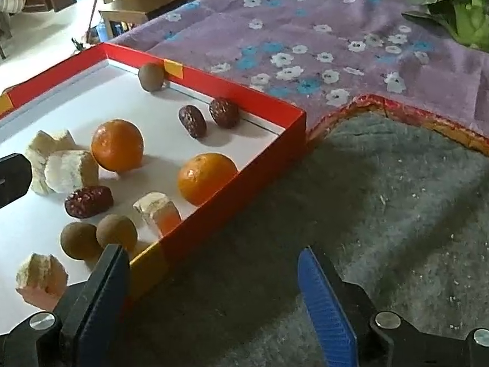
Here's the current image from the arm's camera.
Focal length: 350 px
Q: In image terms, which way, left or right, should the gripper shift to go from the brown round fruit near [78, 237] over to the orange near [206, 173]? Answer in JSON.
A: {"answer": "right"}
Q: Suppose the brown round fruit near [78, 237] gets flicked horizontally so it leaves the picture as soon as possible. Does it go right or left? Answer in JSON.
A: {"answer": "left"}
